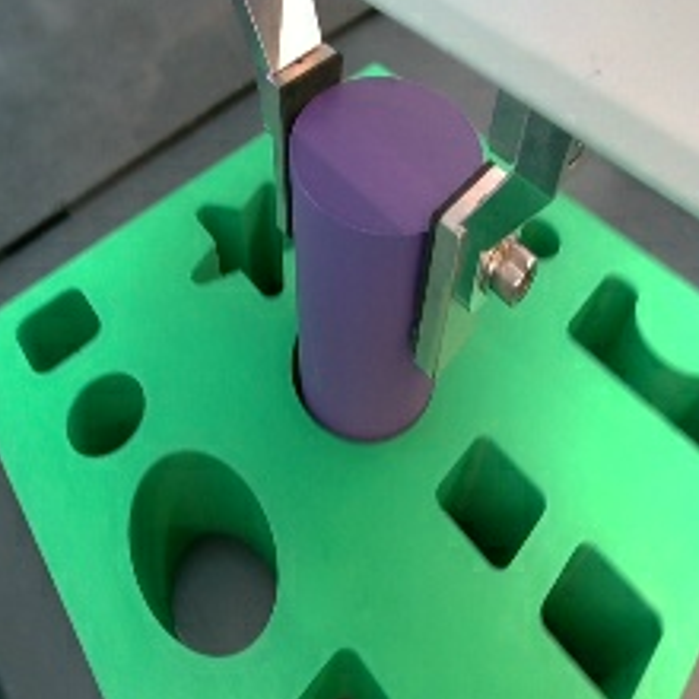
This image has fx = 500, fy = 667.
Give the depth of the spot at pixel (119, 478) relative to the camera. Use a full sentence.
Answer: The range from the camera to the spot at pixel (119, 478) is 15.7 centimeters.
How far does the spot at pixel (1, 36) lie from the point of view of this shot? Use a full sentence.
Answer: The photo places the spot at pixel (1, 36) at a depth of 27.2 centimeters.
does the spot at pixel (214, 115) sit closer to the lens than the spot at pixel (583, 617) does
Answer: no
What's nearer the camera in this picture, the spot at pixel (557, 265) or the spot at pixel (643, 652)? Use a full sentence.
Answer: From the camera's viewpoint, the closer of the spot at pixel (557, 265) and the spot at pixel (643, 652) is the spot at pixel (643, 652).
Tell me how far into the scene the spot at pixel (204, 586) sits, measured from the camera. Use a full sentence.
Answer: The distance from the camera to the spot at pixel (204, 586) comes out to 19.0 centimeters.
